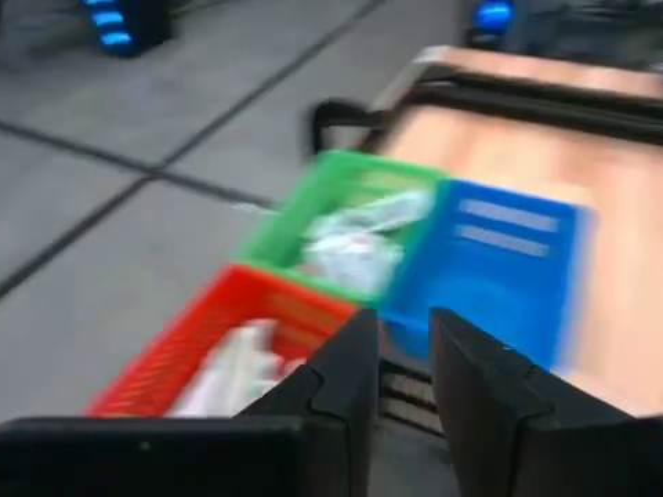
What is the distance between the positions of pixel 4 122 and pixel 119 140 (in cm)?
77.7

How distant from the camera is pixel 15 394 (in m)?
1.301

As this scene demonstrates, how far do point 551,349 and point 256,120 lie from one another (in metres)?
2.237

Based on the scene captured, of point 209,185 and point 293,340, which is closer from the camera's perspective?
point 293,340

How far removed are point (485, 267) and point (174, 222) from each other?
160.5 centimetres

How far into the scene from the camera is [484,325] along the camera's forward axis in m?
0.323

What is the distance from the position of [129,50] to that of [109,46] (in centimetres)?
12.8

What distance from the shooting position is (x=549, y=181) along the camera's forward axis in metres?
0.436

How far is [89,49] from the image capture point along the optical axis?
10.699 ft

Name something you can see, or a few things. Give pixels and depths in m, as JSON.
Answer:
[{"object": "green bin", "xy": [350, 235], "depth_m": 0.380}, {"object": "blue bin", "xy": [493, 262], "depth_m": 0.365}, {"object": "red bin", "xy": [225, 351], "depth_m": 0.304}]

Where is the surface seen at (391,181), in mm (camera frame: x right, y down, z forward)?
(53, -59, 392)

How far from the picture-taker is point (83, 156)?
2.216 metres

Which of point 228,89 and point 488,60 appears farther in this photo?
point 228,89

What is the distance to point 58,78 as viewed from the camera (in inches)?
114.94

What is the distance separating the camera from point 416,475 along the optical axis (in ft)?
0.834

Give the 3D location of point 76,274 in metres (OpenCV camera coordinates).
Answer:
(-0.893, 0.091, 1.634)

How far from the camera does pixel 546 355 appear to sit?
0.837 ft

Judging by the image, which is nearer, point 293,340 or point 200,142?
point 293,340
